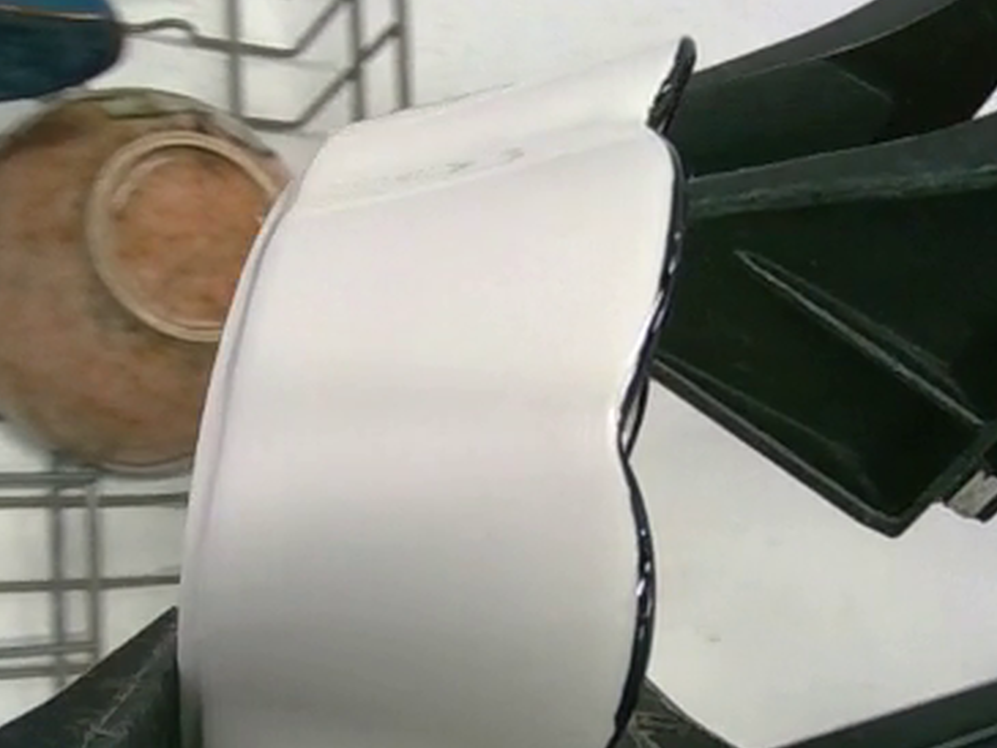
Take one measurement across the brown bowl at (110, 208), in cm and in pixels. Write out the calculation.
Actual size ≈ 11.6 cm
Edge pixels: (36, 437), (155, 91)
Size in pixels = √((155 − 36)² + (437 − 91)²) = 366 px
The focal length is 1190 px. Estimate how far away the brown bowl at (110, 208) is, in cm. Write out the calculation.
Distance = focal length × actual size / size in pixels = 1190 × 11.6 / 366 = 37.7 cm
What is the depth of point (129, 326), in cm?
35.1
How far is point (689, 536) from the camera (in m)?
0.534
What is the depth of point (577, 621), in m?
0.106
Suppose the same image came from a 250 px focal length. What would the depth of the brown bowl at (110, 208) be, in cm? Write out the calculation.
Distance = focal length × actual size / size in pixels = 250 × 11.6 / 366 = 7.9 cm
